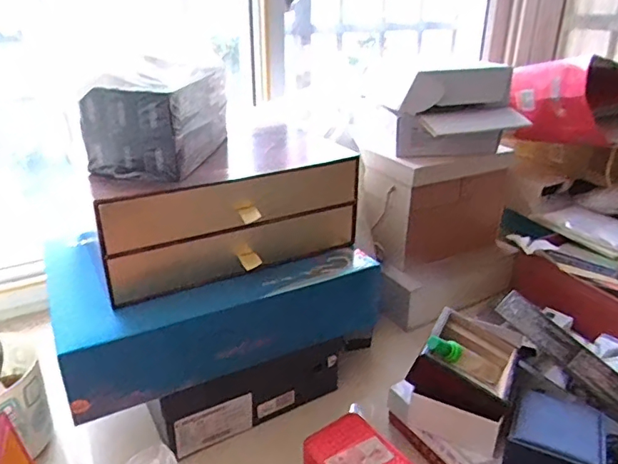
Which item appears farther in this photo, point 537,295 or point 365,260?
point 537,295

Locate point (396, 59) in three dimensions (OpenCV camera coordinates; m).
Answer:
(0.221, -0.435, 1.256)

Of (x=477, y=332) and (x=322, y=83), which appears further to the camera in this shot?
(x=322, y=83)

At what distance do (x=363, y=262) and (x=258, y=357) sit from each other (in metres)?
0.182

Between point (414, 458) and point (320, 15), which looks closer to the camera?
point (414, 458)

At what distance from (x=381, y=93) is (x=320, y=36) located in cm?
21.5

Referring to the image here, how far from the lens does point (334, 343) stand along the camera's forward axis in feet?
2.248

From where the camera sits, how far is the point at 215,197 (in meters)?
0.620

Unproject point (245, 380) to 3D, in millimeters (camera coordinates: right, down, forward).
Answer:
(-86, 201, 675)

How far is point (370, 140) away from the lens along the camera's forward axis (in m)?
1.379

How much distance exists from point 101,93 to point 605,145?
37.00 inches

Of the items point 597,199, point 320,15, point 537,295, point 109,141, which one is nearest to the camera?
point 109,141

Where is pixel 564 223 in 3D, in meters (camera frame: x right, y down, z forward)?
(0.514, -0.016, 1.000)

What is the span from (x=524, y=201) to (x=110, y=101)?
35.37 inches

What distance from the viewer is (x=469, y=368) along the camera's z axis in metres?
0.581

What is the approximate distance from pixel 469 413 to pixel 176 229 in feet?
1.320

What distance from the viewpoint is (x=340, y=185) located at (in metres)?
0.663

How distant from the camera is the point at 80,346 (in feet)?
1.593

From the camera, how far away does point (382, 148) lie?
1.361 meters

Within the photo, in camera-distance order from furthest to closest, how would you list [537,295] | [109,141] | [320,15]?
1. [320,15]
2. [537,295]
3. [109,141]

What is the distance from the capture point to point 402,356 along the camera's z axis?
0.834m

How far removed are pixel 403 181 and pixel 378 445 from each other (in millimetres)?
434

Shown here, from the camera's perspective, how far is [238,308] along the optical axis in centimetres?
56.4
